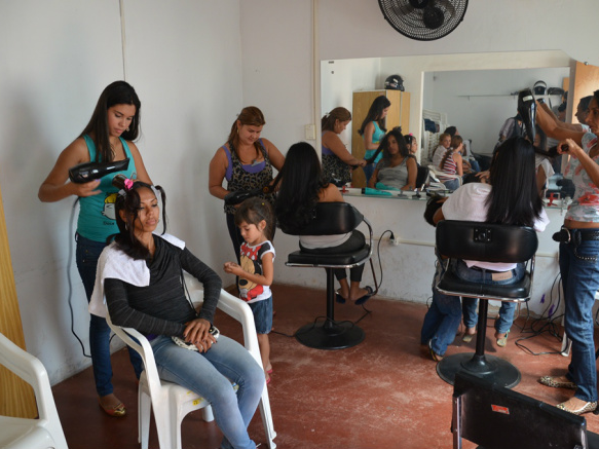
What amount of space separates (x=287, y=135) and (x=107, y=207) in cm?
196

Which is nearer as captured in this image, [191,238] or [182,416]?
[182,416]

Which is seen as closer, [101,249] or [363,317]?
[101,249]

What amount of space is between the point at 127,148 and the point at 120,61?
792mm

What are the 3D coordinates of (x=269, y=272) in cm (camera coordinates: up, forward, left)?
(-23, 250, 14)

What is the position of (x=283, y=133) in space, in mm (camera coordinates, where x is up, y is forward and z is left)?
(708, 4040, 127)

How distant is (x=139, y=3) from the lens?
122 inches

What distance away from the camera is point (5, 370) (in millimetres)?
2199

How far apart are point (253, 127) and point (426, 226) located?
145 cm

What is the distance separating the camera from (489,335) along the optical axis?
3.29 m

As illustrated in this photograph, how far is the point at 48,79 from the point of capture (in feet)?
8.45

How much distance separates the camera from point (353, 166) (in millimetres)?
3795

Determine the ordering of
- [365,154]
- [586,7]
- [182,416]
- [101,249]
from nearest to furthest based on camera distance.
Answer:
[182,416] → [101,249] → [586,7] → [365,154]

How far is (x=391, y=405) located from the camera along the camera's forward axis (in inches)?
98.8

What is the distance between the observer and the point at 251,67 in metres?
4.07

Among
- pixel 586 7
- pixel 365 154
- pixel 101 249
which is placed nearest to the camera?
pixel 101 249

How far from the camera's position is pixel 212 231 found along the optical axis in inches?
156

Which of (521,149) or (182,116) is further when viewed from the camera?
(182,116)

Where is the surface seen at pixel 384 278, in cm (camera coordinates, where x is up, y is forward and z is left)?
(-41, 392, -64)

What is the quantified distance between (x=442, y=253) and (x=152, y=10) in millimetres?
2260

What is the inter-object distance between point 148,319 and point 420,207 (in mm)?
2294

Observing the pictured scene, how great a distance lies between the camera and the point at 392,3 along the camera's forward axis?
3381mm

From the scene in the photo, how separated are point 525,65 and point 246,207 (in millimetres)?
2030
